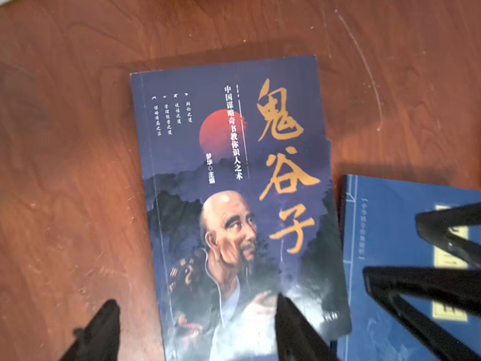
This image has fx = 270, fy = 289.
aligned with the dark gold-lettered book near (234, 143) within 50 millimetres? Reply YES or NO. YES.
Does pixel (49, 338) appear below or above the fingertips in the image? Below.
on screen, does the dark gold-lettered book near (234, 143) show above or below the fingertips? Above.
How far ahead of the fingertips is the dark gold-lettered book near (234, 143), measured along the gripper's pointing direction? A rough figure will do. Around 129 millimetres.
